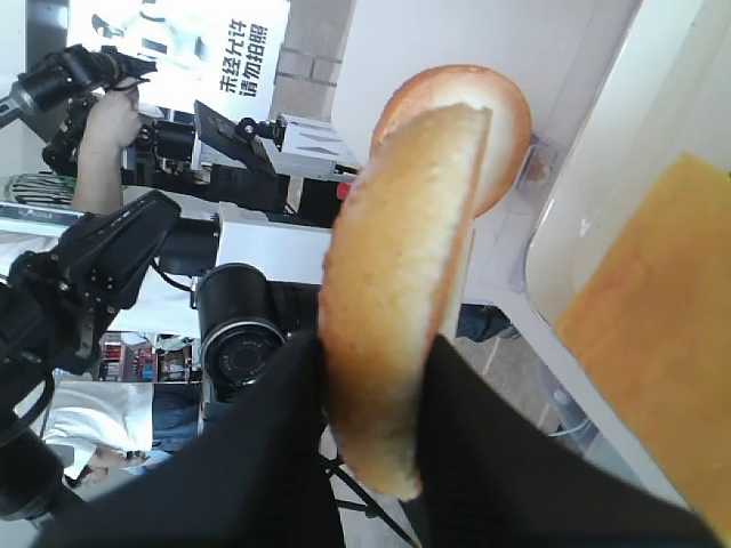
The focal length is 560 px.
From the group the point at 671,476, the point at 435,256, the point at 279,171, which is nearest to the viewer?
the point at 435,256

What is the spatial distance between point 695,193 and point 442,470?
141mm

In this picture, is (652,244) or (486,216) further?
(486,216)

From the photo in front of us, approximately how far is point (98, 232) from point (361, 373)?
1.021ft

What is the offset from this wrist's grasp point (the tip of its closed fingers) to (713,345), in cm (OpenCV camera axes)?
(10.5, 0.2, 4.8)

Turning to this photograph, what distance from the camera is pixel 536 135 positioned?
326 mm

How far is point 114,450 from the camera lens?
2870mm

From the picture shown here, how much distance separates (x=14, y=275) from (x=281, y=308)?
7.02 inches

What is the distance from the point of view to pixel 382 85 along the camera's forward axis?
0.563m

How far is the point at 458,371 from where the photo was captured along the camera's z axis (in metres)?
0.099

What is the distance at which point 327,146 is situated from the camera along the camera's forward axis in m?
1.280

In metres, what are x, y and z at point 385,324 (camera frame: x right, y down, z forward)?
(0.003, 0.012, 0.100)

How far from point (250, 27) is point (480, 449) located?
10.040 ft

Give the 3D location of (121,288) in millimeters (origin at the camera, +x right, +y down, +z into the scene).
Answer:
(-164, 21, 373)

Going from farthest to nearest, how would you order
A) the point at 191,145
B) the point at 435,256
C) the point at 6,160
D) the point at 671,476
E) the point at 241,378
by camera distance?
the point at 6,160
the point at 191,145
the point at 241,378
the point at 671,476
the point at 435,256

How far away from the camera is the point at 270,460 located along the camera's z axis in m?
0.071

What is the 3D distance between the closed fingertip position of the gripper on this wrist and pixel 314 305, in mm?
323

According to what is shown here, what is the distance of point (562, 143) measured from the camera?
0.958 feet

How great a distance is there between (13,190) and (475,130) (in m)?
1.431

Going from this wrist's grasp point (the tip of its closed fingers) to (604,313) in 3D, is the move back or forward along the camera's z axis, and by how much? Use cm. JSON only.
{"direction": "forward", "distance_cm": 8.5}

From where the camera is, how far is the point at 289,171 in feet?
4.408

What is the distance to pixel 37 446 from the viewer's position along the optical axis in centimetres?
45.1

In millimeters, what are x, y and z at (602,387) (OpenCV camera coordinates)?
(85, 48, 205)

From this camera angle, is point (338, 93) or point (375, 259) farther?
point (338, 93)

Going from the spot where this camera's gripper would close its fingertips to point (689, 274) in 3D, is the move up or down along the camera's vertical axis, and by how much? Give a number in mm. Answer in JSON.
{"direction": "up", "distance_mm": 19}

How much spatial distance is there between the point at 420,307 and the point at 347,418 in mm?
30

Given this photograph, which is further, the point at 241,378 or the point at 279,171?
the point at 279,171
